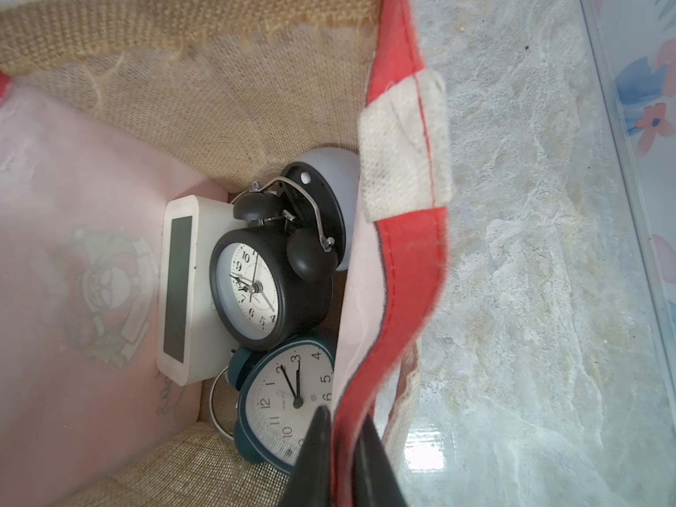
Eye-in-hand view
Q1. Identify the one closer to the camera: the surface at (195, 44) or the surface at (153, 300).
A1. The surface at (195, 44)

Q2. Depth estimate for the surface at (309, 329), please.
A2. 22.6 centimeters

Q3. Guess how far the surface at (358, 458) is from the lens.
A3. 7.0 centimeters

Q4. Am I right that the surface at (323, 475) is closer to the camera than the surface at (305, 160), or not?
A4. Yes

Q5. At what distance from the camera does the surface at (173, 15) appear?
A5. 10.8 centimeters

